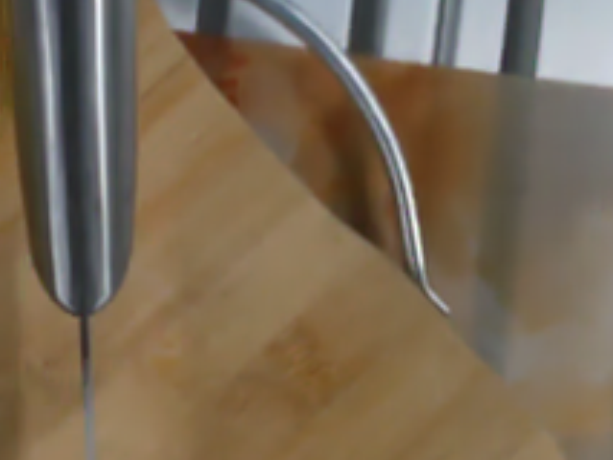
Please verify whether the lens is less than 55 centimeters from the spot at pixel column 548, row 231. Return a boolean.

True

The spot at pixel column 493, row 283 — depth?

Around 34.8 centimeters

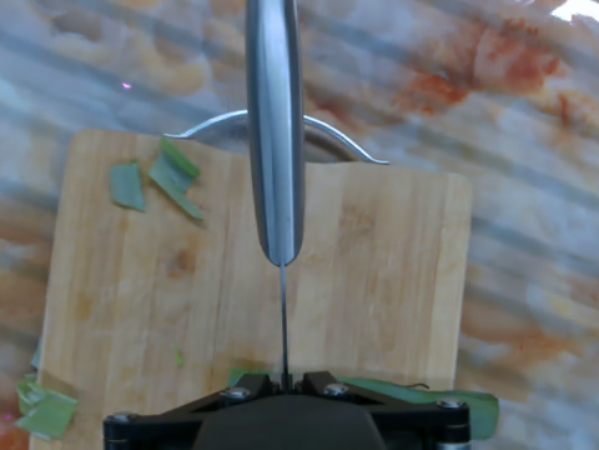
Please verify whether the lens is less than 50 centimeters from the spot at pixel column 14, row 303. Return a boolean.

True

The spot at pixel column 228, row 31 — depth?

Around 34.3 centimeters

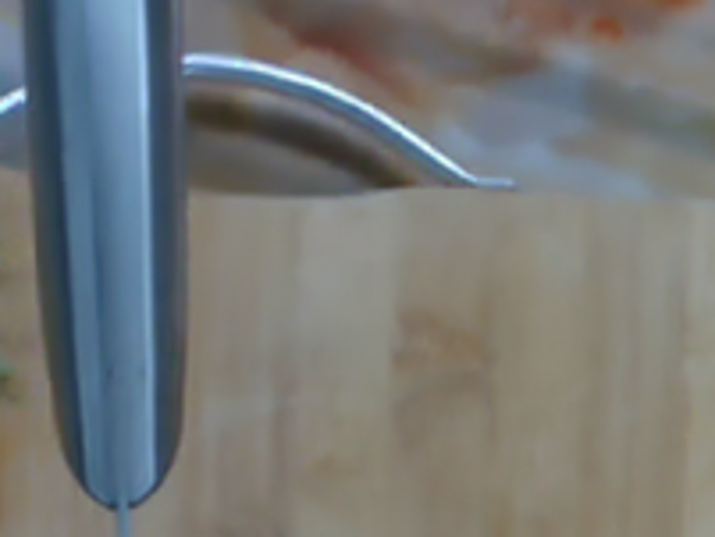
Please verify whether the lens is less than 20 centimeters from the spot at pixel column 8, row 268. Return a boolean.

False

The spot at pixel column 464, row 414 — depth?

Around 33.5 centimeters

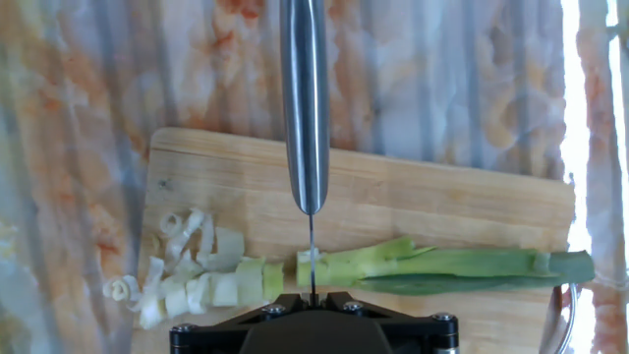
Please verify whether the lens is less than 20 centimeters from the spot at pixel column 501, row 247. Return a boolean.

False

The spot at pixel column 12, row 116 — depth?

Around 34.2 centimeters

